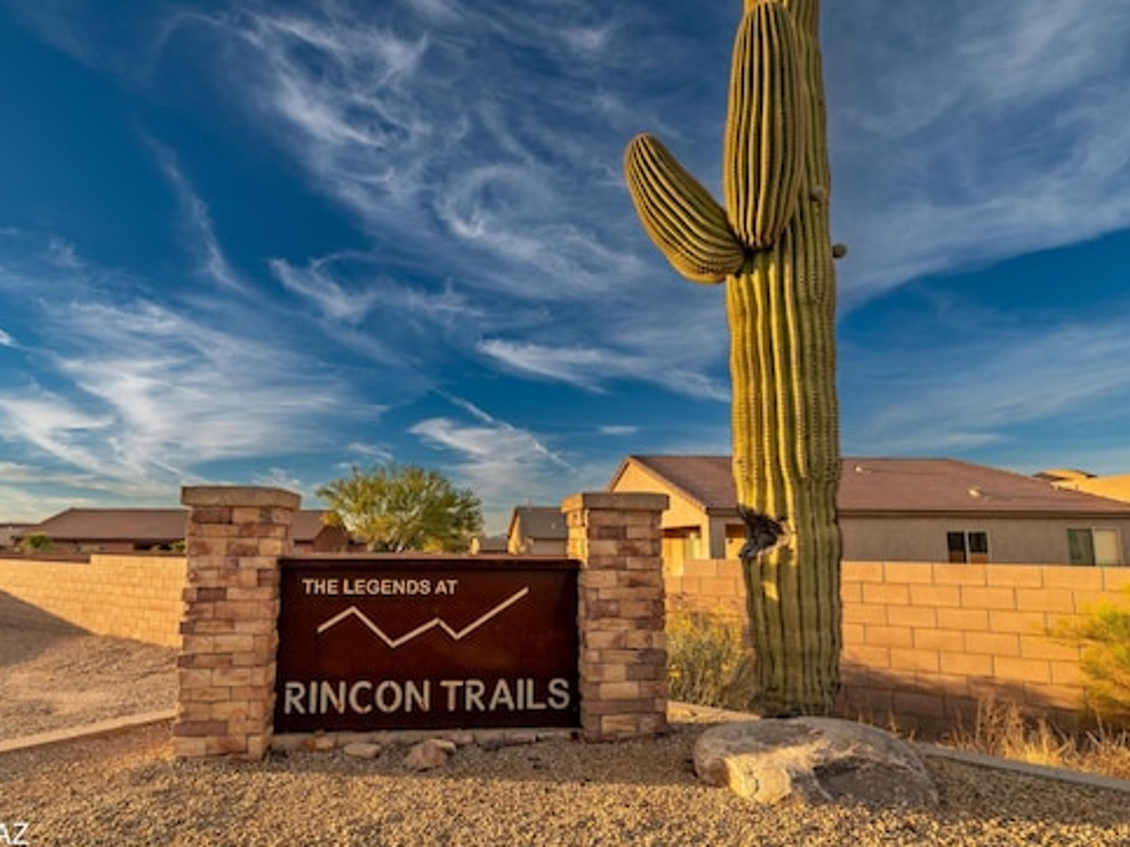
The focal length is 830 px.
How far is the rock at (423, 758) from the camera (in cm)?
581.2
